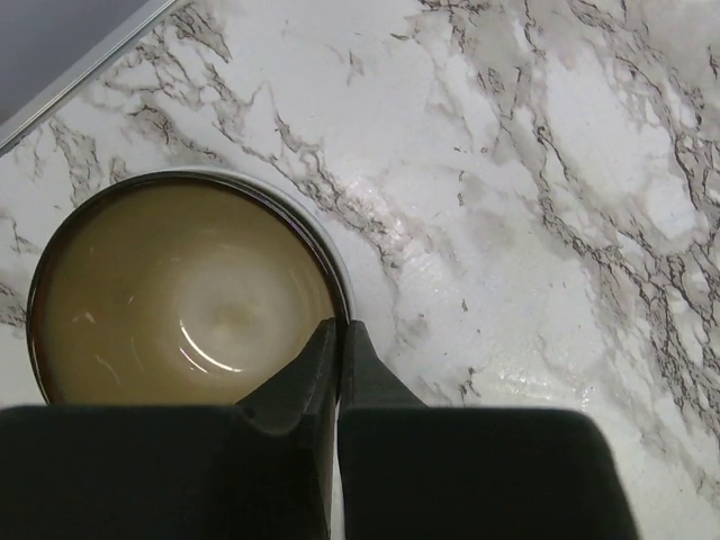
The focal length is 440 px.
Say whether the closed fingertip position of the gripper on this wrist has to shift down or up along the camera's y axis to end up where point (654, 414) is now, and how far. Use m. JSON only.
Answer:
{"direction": "down", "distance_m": 0.051}

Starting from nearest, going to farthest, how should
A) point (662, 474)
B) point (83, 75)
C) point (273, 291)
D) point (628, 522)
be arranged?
point (628, 522)
point (273, 291)
point (662, 474)
point (83, 75)

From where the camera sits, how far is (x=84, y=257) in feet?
0.503

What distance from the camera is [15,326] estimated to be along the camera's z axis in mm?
233

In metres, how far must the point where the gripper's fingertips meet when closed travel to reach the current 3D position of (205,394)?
0.063

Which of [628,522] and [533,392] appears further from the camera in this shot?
[533,392]

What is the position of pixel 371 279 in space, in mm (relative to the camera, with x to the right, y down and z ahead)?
(4, 2, 227)

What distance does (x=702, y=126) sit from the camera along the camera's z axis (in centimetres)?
22.3

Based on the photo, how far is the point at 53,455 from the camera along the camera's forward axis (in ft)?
0.104

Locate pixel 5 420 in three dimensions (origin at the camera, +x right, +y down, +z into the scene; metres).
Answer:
(-0.028, 0.011, 0.034)

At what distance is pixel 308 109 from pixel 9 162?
0.165 meters

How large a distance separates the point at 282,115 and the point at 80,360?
14.9cm

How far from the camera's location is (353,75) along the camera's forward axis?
0.755ft

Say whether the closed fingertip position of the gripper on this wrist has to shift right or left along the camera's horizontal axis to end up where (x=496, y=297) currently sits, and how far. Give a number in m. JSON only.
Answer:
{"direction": "right", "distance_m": 0.074}

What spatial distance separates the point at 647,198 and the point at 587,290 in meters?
0.056

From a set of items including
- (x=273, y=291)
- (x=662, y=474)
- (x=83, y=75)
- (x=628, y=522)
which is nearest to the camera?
(x=628, y=522)

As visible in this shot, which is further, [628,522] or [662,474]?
[662,474]

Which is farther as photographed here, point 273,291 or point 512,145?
point 512,145

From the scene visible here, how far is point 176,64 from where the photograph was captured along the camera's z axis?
0.767 feet

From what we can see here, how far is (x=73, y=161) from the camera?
0.769 ft

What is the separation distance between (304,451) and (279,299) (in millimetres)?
118

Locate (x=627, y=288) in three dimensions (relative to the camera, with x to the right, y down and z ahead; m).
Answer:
(0.134, 0.007, 0.222)

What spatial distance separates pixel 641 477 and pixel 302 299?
0.194 m

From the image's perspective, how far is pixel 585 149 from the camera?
22.5cm

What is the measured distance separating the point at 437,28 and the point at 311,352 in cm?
19.7

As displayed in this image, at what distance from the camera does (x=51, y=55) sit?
0.804 feet

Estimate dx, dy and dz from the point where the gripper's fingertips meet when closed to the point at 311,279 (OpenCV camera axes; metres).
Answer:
(-0.013, -0.017, 0.015)
